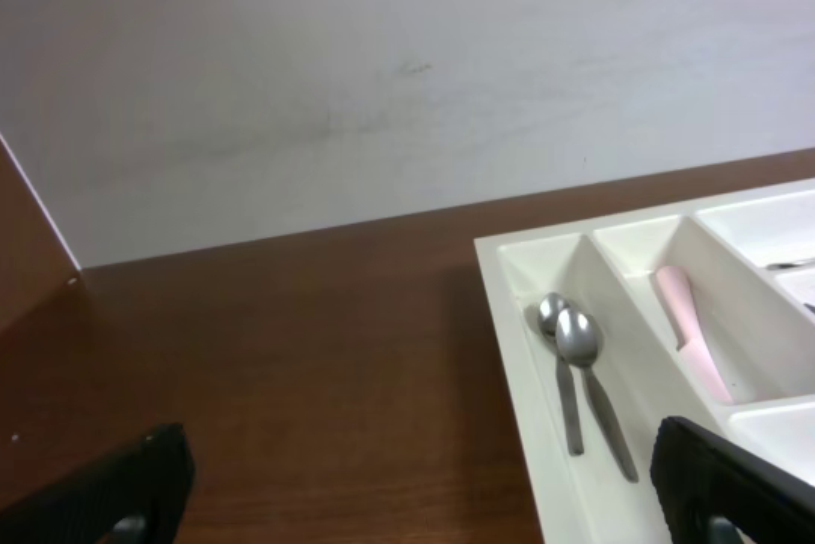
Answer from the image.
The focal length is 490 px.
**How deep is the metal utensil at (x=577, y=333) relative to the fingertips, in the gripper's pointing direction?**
approx. 21.9 cm

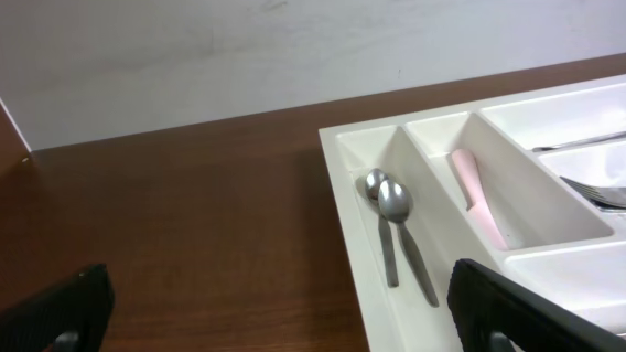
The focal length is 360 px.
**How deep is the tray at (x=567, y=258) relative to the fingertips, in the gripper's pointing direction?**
approx. 10.4 cm

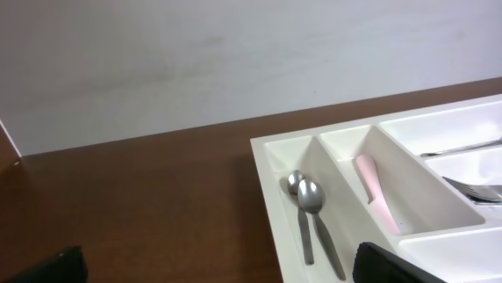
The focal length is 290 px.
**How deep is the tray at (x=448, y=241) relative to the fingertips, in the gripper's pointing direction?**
approx. 10.4 cm

